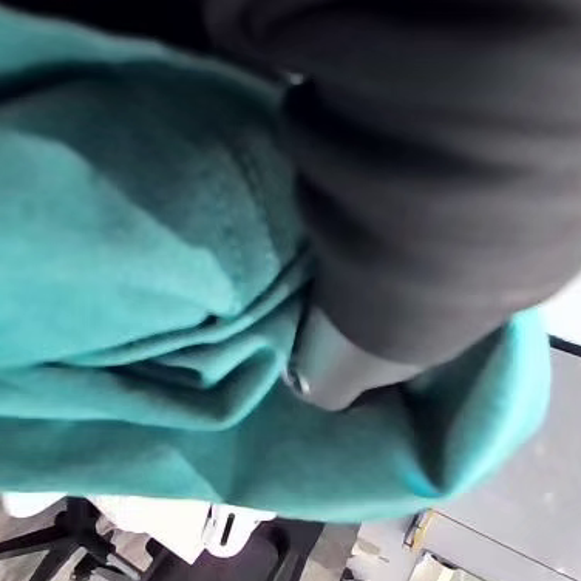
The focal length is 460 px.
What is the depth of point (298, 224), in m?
0.076
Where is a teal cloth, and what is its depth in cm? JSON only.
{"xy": [16, 263], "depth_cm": 7.3}
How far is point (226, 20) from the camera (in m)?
0.063
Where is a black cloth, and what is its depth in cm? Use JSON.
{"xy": [492, 54], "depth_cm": 4.6}
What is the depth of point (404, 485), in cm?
8.8
